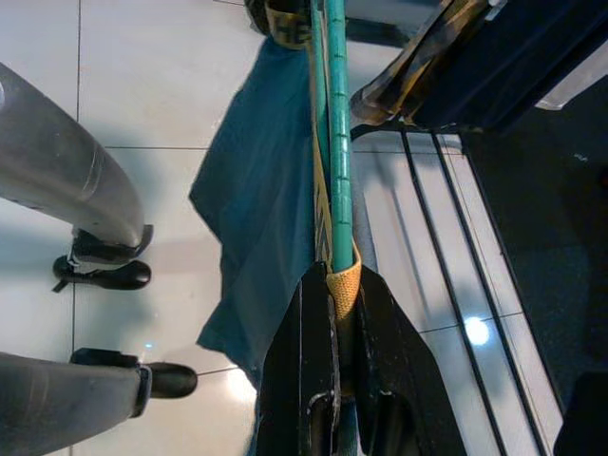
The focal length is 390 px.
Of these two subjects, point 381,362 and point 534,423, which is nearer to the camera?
point 381,362

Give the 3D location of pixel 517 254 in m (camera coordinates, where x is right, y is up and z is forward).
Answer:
(0.637, -0.104, 1.133)

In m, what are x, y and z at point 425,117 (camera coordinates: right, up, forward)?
(0.237, 0.197, 0.743)

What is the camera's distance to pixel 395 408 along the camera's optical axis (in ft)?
0.21

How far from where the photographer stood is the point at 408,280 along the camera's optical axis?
100.5cm

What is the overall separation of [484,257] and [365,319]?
3.750 ft

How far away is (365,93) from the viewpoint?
754 mm

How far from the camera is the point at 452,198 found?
3.793ft

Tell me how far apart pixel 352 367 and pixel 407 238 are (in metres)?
1.02

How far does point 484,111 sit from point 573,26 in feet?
0.62

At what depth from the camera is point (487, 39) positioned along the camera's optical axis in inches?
22.95

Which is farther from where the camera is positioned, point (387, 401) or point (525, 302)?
point (525, 302)

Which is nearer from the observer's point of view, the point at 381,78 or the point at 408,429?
the point at 408,429

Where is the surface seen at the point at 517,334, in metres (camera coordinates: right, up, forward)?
(0.576, -0.310, 1.022)

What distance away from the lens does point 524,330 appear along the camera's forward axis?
1036 millimetres

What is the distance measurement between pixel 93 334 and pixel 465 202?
1030 mm

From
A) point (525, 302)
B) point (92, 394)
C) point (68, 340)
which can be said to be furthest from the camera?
point (525, 302)

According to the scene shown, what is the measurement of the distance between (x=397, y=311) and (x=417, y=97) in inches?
28.46

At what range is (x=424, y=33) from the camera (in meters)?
0.62

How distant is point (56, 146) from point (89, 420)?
255 millimetres

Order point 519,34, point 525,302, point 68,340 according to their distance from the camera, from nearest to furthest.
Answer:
point 519,34 → point 68,340 → point 525,302

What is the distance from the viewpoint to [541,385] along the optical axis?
38.68 inches

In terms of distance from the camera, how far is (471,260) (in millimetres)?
1079
